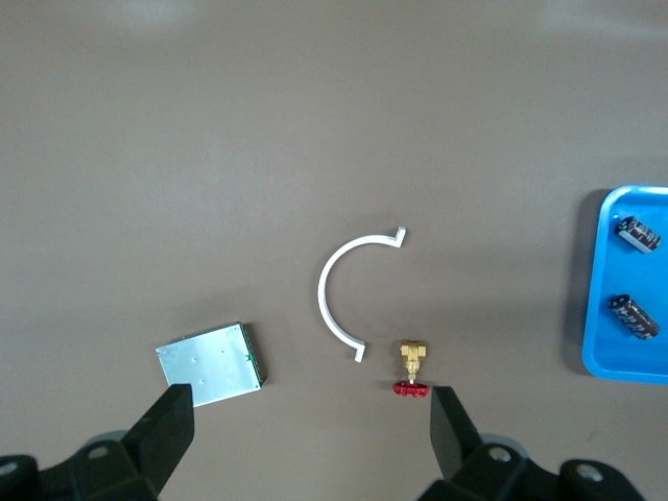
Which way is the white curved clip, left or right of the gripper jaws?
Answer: Right.
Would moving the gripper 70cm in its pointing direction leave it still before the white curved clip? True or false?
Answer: False.
